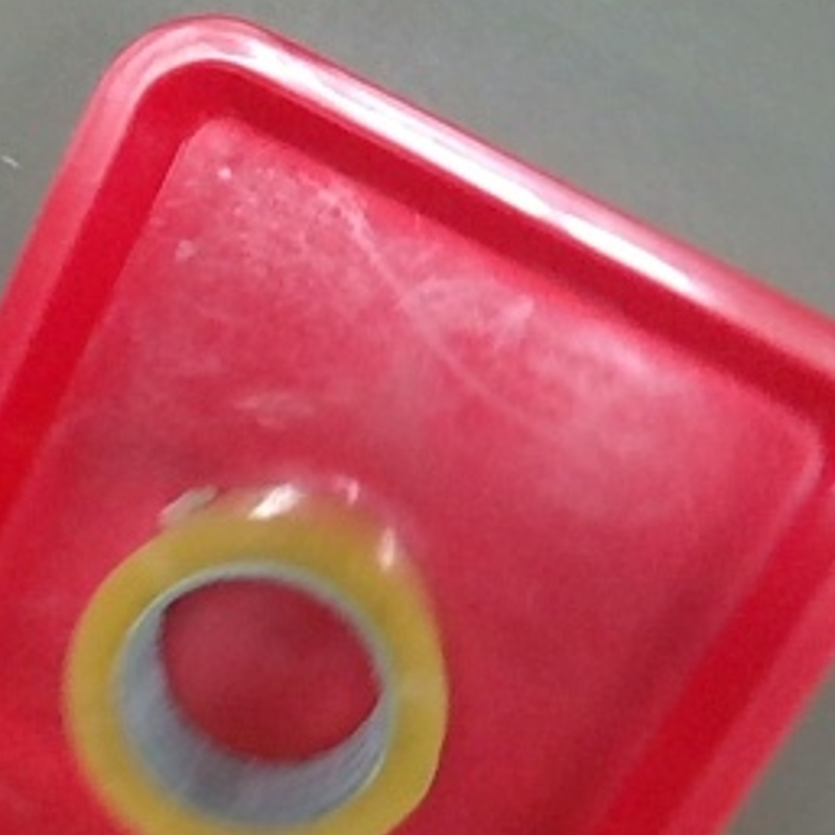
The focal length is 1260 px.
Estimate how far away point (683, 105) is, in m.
0.364
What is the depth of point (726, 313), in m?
0.345
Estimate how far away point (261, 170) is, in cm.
38.4
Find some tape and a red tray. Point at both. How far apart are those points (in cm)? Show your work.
Tape: at (219, 810), depth ≈ 38.4 cm
Red tray: at (654, 479), depth ≈ 38.5 cm
Gap across the image ≈ 16.7 cm
Depth gap = 38.5 − 38.4 = 0.1 cm
Total distance = √(gap across the image² + depth gap²) = √(16.7² + 0.1²) = 16.7 cm
